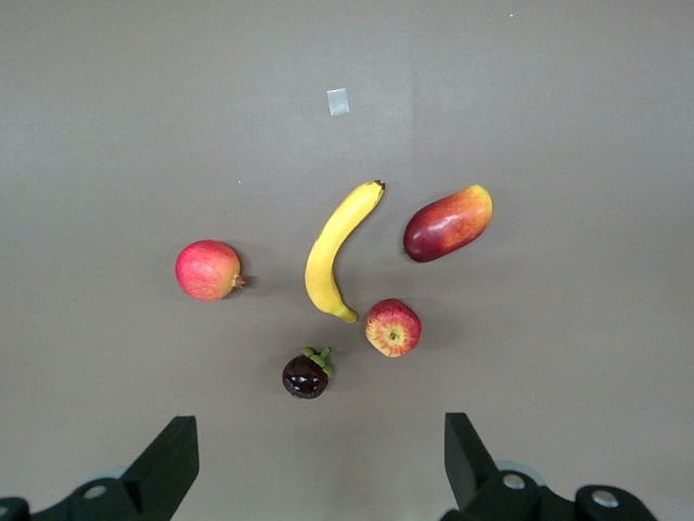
| grip width for the apple (m) | 0.072 |
| viewer distance to the banana (m) | 0.524 |
| depth reading for the apple (m) | 0.517 |
